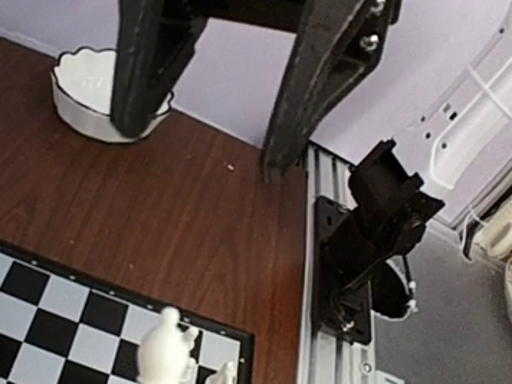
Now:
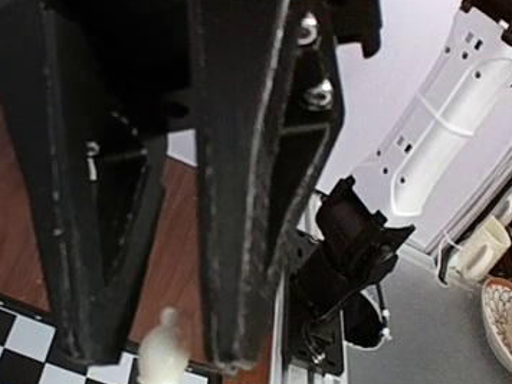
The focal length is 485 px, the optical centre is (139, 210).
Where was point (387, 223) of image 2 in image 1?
[423, 187]
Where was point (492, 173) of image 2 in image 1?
out of view
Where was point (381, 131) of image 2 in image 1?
[411, 103]
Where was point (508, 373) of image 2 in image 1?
out of view
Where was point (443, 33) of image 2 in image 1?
[475, 8]
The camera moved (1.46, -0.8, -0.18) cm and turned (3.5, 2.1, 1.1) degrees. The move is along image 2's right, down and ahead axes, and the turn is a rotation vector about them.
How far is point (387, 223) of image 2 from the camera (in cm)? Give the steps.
Match in image 1: (423, 187)
Lens distortion: too large to triangulate
Estimated depth ≈ 38.0 cm
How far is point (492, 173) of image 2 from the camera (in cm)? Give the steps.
Match in image 1: out of view, so can't triangulate
Estimated depth ≈ 57.7 cm
